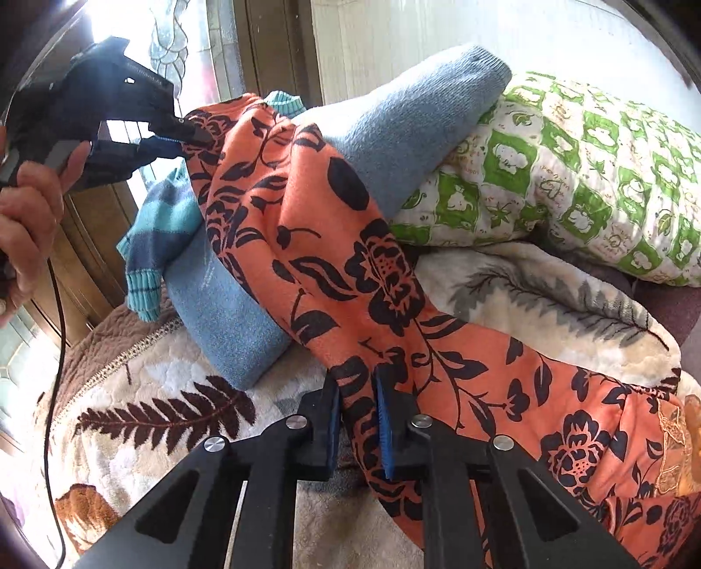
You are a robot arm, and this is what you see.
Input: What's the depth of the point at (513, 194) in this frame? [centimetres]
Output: 16.6 cm
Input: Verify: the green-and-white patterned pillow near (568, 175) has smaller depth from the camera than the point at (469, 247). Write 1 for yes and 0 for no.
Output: 1
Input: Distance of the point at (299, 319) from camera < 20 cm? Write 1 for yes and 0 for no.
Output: 1
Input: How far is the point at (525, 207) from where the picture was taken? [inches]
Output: 6.7 in
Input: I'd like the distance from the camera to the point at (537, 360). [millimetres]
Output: 147 mm
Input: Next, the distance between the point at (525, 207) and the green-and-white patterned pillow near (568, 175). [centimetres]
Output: 4.8 cm
